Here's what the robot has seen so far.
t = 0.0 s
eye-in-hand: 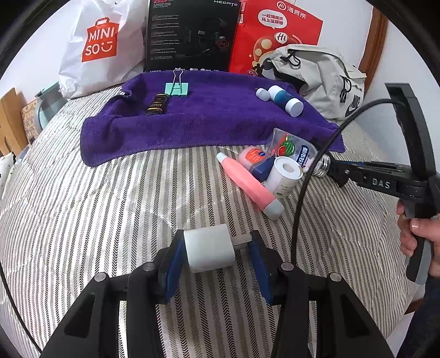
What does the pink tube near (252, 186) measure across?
1.6 cm.
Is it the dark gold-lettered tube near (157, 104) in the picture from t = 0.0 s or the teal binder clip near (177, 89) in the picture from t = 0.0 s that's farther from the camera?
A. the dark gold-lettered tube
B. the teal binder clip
B
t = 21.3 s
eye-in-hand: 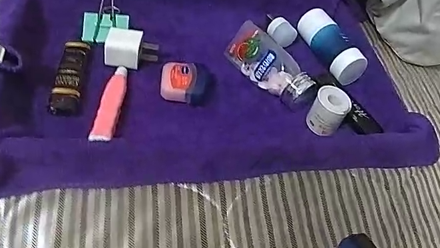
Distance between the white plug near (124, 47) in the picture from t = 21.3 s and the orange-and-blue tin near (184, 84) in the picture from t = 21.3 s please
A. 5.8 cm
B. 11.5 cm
A
